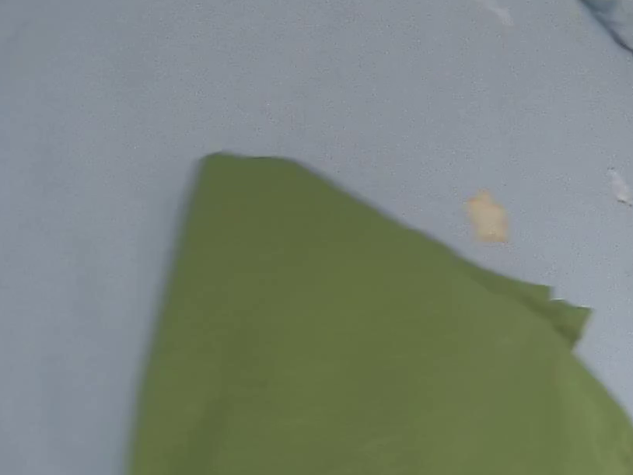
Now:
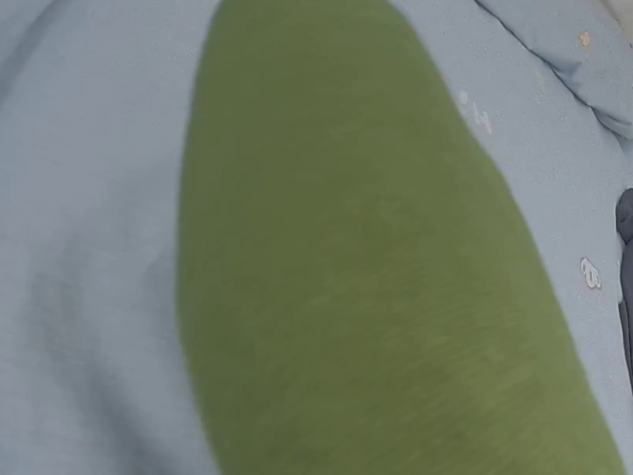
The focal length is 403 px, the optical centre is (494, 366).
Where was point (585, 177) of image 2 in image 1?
[620, 104]
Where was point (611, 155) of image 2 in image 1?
out of view
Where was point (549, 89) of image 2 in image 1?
[584, 20]
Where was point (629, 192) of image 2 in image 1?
out of view
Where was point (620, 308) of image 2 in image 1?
out of view
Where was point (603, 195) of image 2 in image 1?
out of view
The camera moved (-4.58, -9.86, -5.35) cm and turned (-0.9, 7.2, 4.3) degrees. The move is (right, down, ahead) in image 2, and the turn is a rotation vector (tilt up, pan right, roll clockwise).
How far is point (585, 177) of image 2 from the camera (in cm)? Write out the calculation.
In image 1: (620, 104)
Lens distortion: too large to triangulate
Estimated depth ≈ 53.1 cm
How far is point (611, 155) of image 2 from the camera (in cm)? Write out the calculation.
In image 1: out of view, so can't triangulate
Estimated depth ≈ 65.6 cm
